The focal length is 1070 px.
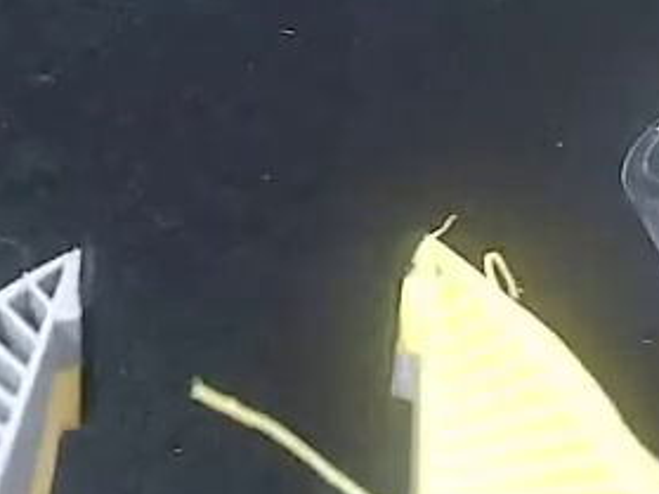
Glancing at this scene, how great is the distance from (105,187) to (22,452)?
0.162 m

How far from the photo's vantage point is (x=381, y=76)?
0.288 m

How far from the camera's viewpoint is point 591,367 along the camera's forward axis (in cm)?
24.3

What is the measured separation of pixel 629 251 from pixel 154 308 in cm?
11.1

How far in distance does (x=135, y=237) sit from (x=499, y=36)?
0.119 meters

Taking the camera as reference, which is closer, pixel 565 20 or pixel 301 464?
pixel 301 464

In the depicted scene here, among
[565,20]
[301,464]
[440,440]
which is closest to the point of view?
[440,440]

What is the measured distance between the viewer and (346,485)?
221 millimetres

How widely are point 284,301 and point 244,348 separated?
0.015 meters

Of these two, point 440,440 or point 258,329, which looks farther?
point 258,329

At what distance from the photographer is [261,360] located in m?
0.235

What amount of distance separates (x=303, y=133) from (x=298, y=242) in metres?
0.034

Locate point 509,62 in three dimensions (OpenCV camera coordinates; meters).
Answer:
(0.049, -0.050, 0.296)

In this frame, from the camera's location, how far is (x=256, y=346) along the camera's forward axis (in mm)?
237

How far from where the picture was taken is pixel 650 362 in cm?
24.4

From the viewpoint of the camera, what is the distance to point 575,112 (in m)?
0.287

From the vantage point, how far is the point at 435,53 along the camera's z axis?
0.968 feet

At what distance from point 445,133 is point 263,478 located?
0.339ft

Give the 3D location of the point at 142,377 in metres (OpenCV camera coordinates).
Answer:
(-0.039, 0.027, 0.230)

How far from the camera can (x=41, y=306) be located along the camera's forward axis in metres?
0.118

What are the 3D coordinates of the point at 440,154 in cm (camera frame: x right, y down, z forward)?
(2.8, -2.3, 27.4)

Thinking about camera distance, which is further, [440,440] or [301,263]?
[301,263]

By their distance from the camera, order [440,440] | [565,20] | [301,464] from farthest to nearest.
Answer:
1. [565,20]
2. [301,464]
3. [440,440]
